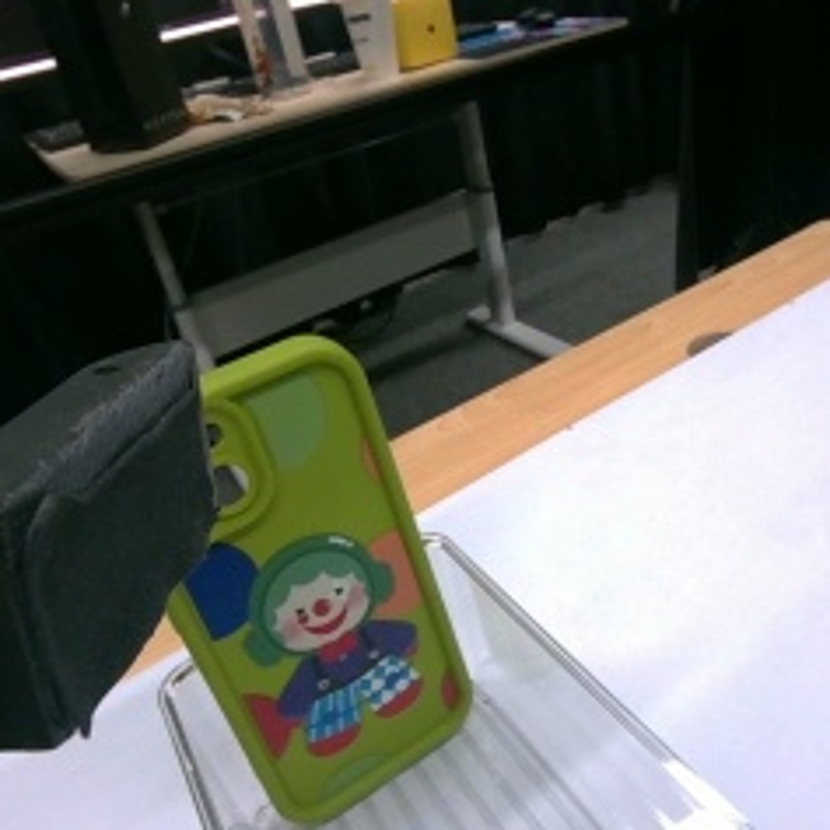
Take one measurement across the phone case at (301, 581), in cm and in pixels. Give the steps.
True size: about 7.4 cm
Endpoints: (177, 625), (418, 540)
Size in pixels = sqrt((418 - 177)^2 + (625 - 540)^2) = 256 px
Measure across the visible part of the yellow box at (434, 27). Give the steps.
True size: about 9.8 cm
Endpoints: (398, 32), (454, 25)
Size in pixels = sqrt((454 - 398)^2 + (32 - 25)^2) = 56 px
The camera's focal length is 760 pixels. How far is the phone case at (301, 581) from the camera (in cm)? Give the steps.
Distance from the camera = focal length * true size / size in pixels = 760 * 7.4 / 256 = 22.0 cm
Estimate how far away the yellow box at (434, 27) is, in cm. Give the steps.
Distance from the camera = focal length * true size / size in pixels = 760 * 9.8 / 56 = 133.0 cm
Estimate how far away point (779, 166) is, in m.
1.412
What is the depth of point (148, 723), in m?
0.303
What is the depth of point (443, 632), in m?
0.257
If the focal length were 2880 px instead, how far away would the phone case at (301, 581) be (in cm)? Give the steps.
Distance from the camera = focal length * true size / size in pixels = 2880 * 7.4 / 256 = 83.2 cm
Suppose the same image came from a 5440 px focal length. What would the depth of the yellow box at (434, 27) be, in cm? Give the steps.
Distance from the camera = focal length * true size / size in pixels = 5440 * 9.8 / 56 = 952.0 cm
